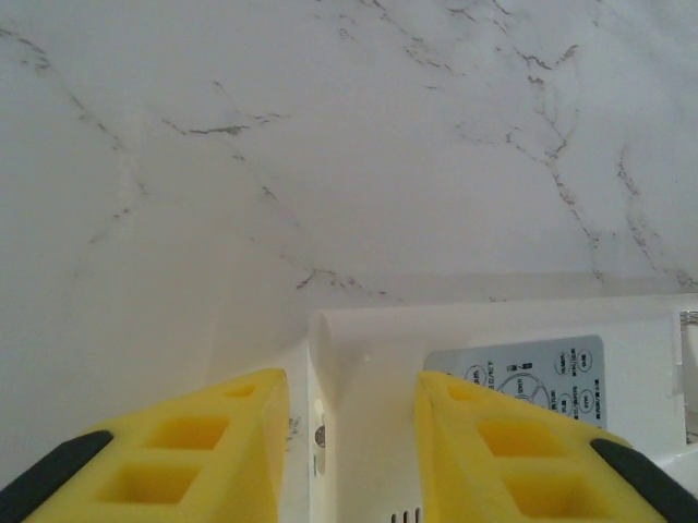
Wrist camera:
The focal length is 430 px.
**Question:** What distance separates the point at [217, 34] from the camera?
(A) 2.6 cm
(B) 1.4 cm
(C) 5.1 cm
(D) 9.8 cm
**Answer:** D

**Question:** What's the distance from my viewpoint to the point at [385, 219]?
(A) 11.3 cm
(B) 6.5 cm
**Answer:** A

**Question:** From the camera's point of view, which is nearer: the point at [659, 267] or the point at [284, 207]?
(A) the point at [284, 207]
(B) the point at [659, 267]
**Answer:** A

